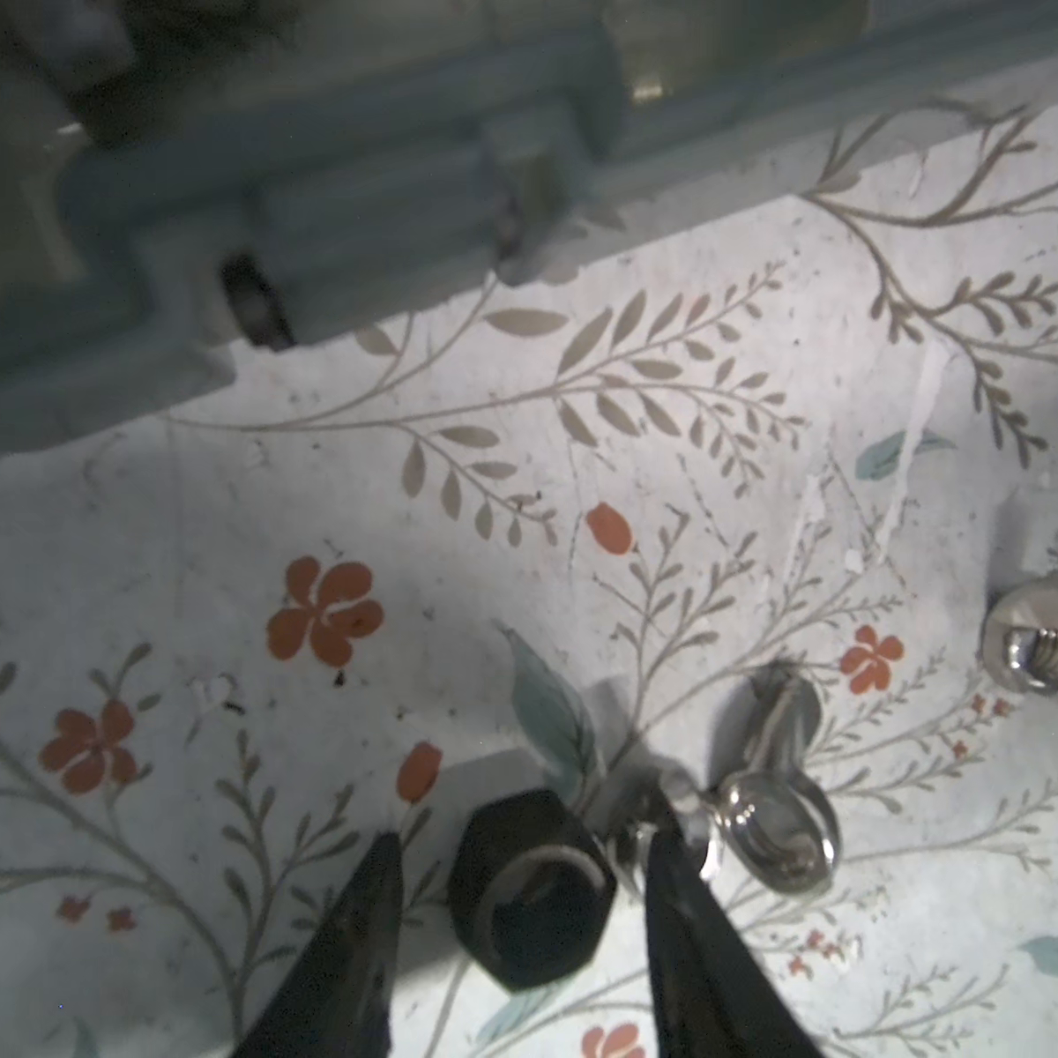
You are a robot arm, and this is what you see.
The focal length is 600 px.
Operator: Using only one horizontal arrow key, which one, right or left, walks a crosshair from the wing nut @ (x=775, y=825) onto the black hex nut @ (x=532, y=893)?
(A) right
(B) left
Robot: B
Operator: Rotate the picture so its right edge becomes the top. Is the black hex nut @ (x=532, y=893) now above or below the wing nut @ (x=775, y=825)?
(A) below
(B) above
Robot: A
